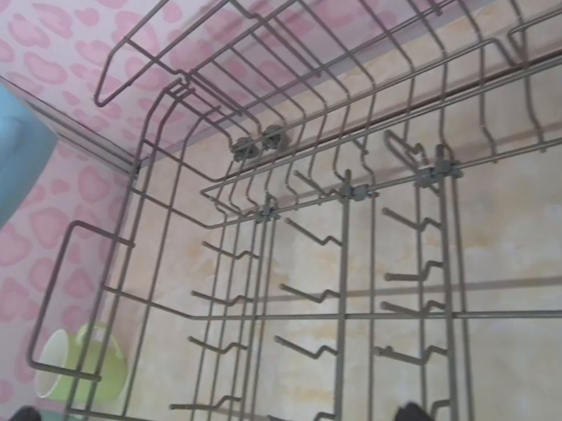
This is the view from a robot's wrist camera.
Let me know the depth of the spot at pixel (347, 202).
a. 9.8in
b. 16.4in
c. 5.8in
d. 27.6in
b
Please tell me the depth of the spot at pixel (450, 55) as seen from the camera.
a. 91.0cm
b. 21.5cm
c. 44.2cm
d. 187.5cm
c
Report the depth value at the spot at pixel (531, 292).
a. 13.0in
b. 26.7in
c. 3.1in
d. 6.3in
a
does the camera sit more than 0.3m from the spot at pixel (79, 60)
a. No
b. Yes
b
